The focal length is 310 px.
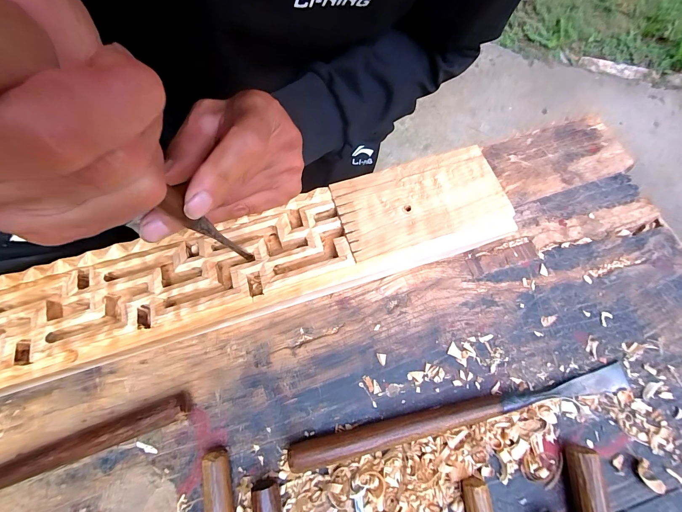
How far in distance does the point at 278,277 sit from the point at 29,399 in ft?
0.67

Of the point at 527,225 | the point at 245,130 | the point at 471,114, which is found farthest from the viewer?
the point at 471,114

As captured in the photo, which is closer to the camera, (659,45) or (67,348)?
(67,348)

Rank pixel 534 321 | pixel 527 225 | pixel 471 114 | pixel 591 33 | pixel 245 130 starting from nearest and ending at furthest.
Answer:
1. pixel 245 130
2. pixel 534 321
3. pixel 527 225
4. pixel 471 114
5. pixel 591 33

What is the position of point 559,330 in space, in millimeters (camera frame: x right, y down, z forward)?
(175, 60, 246)

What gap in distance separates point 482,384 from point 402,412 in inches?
2.55

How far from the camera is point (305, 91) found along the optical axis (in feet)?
0.96

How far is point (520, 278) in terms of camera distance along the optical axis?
0.26 metres

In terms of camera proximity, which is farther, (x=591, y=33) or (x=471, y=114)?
(x=591, y=33)

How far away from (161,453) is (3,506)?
104mm

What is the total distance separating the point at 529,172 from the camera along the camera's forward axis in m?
0.29

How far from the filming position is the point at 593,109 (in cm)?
89.7

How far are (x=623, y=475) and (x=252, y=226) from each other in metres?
0.32

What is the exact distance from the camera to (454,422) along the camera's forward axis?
21.0 cm

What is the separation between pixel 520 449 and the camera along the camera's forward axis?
0.709 ft

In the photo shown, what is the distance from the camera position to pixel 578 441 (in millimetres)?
221

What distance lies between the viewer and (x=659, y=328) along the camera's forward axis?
0.25m

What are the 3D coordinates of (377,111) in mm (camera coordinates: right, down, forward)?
(38, -150, 318)

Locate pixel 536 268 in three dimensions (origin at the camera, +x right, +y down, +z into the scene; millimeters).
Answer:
(167, 10, 261)

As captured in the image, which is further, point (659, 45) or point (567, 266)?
point (659, 45)

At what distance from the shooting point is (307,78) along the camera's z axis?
28.4cm

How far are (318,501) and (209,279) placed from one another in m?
0.17

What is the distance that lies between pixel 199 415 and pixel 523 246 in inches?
11.59
